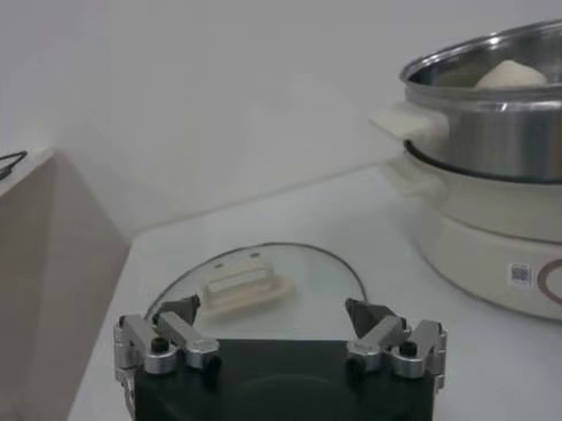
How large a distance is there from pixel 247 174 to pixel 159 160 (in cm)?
16.5

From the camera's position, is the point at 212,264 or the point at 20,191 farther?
the point at 20,191

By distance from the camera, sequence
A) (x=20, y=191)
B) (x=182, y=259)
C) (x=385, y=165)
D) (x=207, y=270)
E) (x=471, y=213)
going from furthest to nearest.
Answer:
(x=20, y=191) > (x=182, y=259) > (x=207, y=270) > (x=385, y=165) > (x=471, y=213)

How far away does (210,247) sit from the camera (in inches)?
24.17

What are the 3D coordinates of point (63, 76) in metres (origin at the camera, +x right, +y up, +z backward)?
(-0.359, 0.221, -0.597)

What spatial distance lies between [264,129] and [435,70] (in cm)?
31.6

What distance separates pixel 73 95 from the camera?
2.008 feet

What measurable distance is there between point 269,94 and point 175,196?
0.849 ft

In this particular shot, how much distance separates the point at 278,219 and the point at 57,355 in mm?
627

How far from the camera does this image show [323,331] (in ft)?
1.356

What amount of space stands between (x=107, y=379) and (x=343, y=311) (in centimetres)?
28.1

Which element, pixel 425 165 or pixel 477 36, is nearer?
pixel 425 165

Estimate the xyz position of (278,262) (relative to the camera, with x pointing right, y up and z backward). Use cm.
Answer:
(-0.4, -7.4, -53.6)

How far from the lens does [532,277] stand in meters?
0.344

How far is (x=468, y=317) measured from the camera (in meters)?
0.388

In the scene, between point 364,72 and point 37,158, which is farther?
point 364,72

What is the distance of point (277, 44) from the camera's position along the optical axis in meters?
0.625

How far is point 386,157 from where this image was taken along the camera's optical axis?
741mm

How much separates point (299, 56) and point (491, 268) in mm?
449

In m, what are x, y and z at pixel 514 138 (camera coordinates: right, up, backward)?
(0.177, 0.054, -0.295)

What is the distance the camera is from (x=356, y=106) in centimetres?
69.1

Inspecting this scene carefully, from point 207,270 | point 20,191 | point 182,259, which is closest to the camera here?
point 207,270

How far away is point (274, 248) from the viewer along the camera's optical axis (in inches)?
22.30
